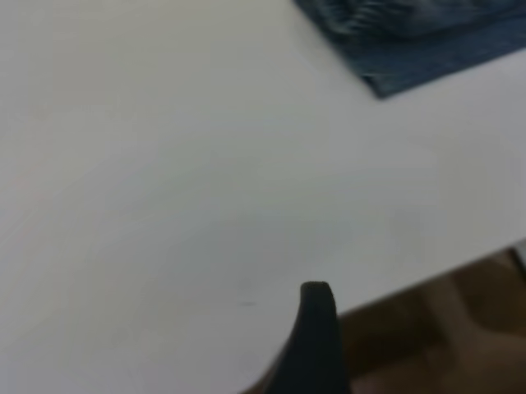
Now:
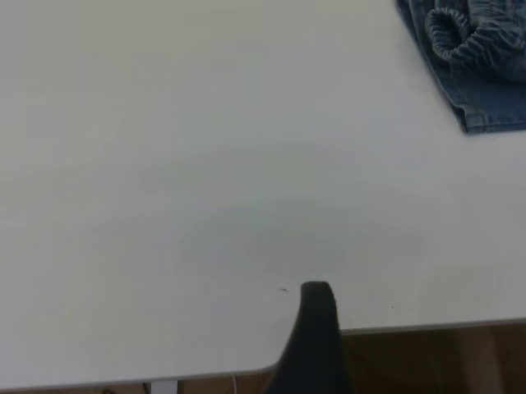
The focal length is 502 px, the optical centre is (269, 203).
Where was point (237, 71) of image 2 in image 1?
[102, 115]
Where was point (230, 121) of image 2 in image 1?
[111, 168]
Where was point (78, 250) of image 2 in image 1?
out of view
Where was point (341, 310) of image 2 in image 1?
[279, 329]
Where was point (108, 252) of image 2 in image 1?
[17, 348]
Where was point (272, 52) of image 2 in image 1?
[134, 85]
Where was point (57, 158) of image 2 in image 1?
out of view
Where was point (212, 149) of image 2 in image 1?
[100, 204]
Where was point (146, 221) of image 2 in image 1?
[50, 301]
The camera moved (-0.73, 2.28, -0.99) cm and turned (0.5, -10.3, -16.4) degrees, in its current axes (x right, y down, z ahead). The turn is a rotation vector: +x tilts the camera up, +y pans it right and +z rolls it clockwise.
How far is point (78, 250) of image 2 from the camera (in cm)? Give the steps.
Same point in image 1: out of view, so can't triangulate
Estimated depth: about 39.6 cm
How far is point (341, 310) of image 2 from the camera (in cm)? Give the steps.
Same point in image 1: (279, 329)
Lens distortion: small
Without the rotation = (279, 329) rotated by (-0.5, 10.3, 16.4) degrees = (332, 346)
Parallax in y = 346 - 310 = 36 px
Pixels from centre = 346 - 203 = 143 px
Depth = (focal length * move down - pixels from centre * move ahead) / parallax = (502 * 2.28 - 143 * (-0.99)) / 36 = (1144.56 - (-141.57)) / 36 = 1286.13 / 36 = 35.7 cm
